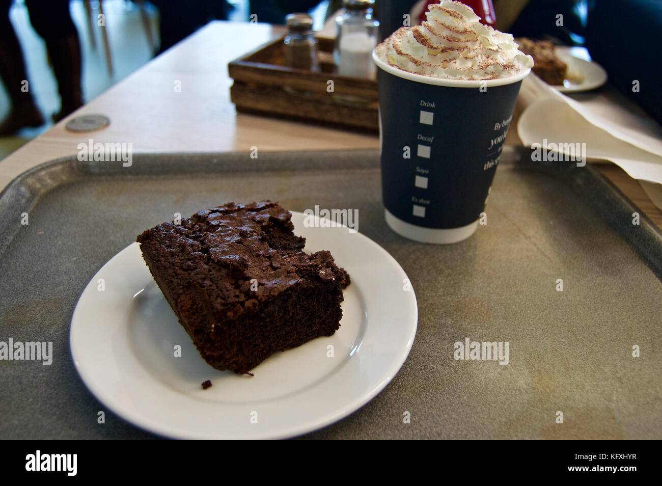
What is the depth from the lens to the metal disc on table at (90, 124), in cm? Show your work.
Opposite edges: (64, 126), (110, 120)
Real span parallel to the image plane ≈ 4.2 cm
Span in pixels = √((110 - 64)² + (126 - 120)²) = 46 px
Focal length ≈ 500 px
Depth = focal length × real span / span in pixels = 500 × 4.2 / 46 = 45.7 cm
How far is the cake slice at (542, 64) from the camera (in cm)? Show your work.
Opposite edges: (528, 38), (560, 85)
Real span parallel to the image plane ≈ 5.7 cm
Span in pixels = √((560 - 528)² + (85 - 38)²) = 57 px
Depth = focal length × real span / span in pixels = 500 × 5.7 / 57 = 50.0 cm
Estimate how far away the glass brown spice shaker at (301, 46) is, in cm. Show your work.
Opposite edges: (299, 13), (302, 69)
Real span parallel to the image plane ≈ 5.6 cm
Span in pixels = √((302 - 299)² + (69 - 13)²) = 56 px
Depth = focal length × real span / span in pixels = 500 × 5.6 / 56 = 50.0 cm
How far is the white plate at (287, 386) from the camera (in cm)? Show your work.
Opposite edges: (74, 367), (417, 301)
Real span parallel to the image plane ≈ 16.0 cm
Span in pixels = √((417 - 74)² + (367 - 301)²) = 349 px
Depth = focal length × real span / span in pixels = 500 × 16.0 / 349 = 22.9 cm
